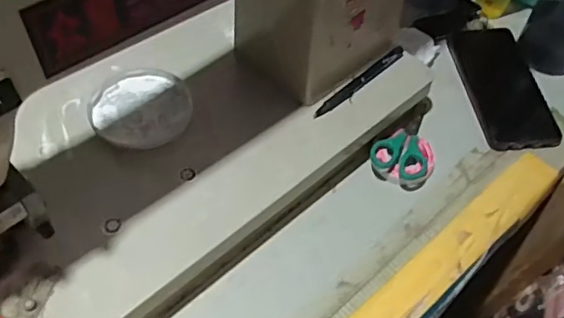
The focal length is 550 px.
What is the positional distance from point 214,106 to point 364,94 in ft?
0.468

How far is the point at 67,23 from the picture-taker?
0.290 m

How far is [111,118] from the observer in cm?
50.4

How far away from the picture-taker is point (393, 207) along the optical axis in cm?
52.8

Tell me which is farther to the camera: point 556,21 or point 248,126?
point 556,21

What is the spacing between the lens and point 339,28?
479mm

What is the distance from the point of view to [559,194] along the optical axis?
583mm

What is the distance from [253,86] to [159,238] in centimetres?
18.3

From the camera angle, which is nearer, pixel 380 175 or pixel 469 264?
pixel 469 264

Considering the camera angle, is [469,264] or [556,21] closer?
[469,264]

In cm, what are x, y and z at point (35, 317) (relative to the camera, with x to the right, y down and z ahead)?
(-17.6, 11.3, 39.0)

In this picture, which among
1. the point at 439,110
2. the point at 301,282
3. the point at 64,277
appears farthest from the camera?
the point at 439,110

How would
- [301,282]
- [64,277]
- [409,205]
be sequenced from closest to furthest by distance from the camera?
[64,277] < [301,282] < [409,205]

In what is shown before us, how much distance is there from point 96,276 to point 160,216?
69 millimetres

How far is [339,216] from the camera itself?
51.5 centimetres

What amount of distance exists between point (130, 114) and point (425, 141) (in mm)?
289

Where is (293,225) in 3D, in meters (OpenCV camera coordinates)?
(0.011, 0.061, 0.507)

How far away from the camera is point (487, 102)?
78.4cm

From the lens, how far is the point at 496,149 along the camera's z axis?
575mm

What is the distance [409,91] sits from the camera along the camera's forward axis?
0.545 metres

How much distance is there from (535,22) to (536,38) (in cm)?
1.9

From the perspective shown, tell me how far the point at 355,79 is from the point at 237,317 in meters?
0.251

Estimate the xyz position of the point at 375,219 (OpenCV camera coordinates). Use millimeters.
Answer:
(88, 57, 517)
